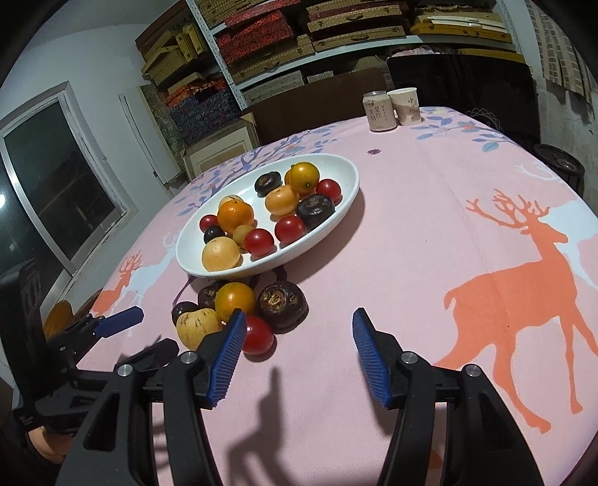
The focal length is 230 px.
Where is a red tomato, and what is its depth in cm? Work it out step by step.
Location: (289, 228)
Opposite edges: (275, 235), (303, 222)
Size in pixels = √((303 - 275)² + (235 - 222)²) = 31 px
Real size ≈ 3.0 cm
Depth = focal length × real size / size in pixels = 230 × 3.0 / 31 = 22.3 cm
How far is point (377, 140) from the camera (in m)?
0.406
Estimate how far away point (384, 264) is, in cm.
18.6
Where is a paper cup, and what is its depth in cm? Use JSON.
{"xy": [406, 103], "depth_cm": 38.3}
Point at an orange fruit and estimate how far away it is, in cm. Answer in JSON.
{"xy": [235, 213], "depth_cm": 26.4}
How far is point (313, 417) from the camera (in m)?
0.117
